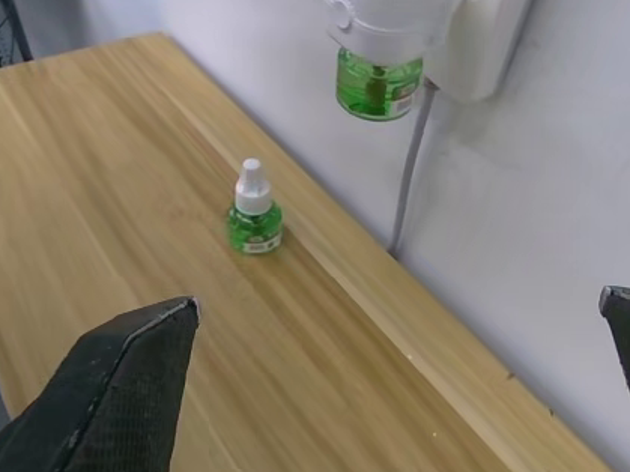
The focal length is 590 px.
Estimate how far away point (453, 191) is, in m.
0.393
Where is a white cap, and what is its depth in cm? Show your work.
Position in the image: (254, 193)
Endpoints: (253, 158), (253, 214)
Span in pixels = 214 - 158 = 56 px
Physical span ≈ 4.0 cm
Depth = focal length * physical span / span in pixels = 590 * 4.0 / 56 = 42.1 cm
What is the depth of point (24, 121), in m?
0.529
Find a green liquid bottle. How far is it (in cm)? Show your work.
Position in the image: (375, 93)
Endpoints: (338, 82), (415, 92)
Span in pixels = sqrt((415 - 338)^2 + (92 - 82)^2) = 78 px
Physical span ≈ 4.0 cm
Depth = focal length * physical span / span in pixels = 590 * 4.0 / 78 = 30.3 cm
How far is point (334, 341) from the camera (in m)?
0.388
